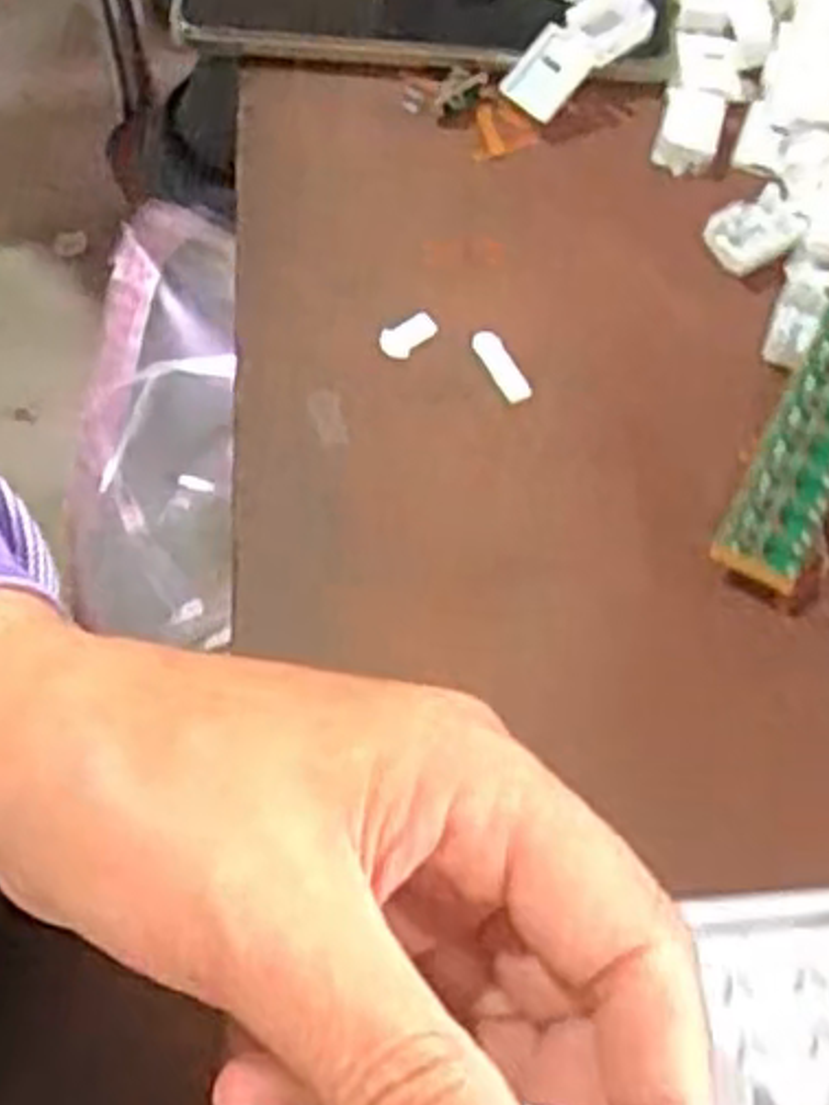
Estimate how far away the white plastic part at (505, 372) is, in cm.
39.2
